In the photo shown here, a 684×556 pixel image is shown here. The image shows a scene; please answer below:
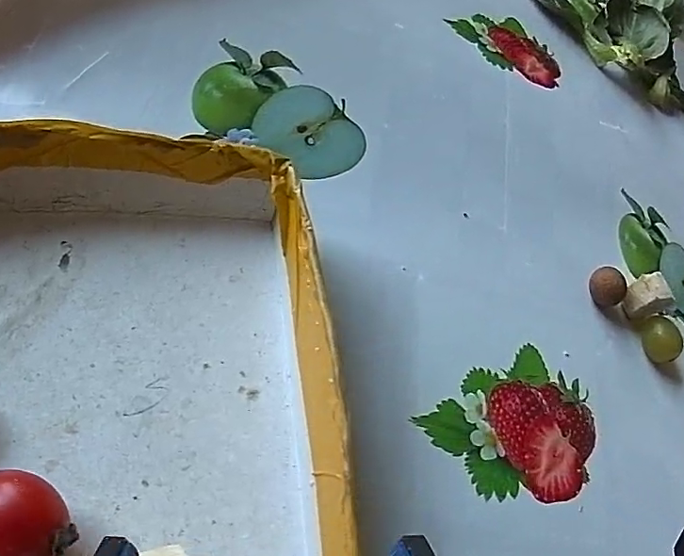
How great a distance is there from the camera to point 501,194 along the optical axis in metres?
0.313

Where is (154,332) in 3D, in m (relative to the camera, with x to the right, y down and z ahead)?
(-0.070, 0.019, 0.208)

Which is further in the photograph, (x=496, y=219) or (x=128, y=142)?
(x=496, y=219)

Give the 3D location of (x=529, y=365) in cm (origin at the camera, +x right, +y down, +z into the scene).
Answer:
(8.8, 3.7, 26.0)

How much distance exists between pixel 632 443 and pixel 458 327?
10.8 centimetres

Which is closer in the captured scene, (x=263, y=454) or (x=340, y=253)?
(x=263, y=454)

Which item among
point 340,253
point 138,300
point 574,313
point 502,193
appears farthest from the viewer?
point 502,193

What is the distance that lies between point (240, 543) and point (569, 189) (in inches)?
10.80

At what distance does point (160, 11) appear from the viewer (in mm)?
306

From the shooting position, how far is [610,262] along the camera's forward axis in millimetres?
320

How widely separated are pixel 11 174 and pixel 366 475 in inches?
7.28

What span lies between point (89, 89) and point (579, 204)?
281 millimetres

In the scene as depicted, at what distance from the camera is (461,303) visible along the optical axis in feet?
0.875

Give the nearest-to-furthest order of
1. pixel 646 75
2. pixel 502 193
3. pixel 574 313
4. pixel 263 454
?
pixel 263 454 < pixel 574 313 < pixel 502 193 < pixel 646 75

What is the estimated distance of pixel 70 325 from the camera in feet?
0.654

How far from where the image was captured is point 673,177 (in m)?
0.393

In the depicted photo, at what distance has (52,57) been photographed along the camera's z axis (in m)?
0.277

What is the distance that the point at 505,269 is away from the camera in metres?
0.288

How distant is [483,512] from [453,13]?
1.045 feet

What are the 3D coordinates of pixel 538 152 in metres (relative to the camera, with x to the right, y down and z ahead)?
(0.120, -0.080, 0.336)

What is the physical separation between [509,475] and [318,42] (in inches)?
9.91

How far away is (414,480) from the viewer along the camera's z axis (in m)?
0.208

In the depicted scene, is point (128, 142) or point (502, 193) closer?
point (128, 142)
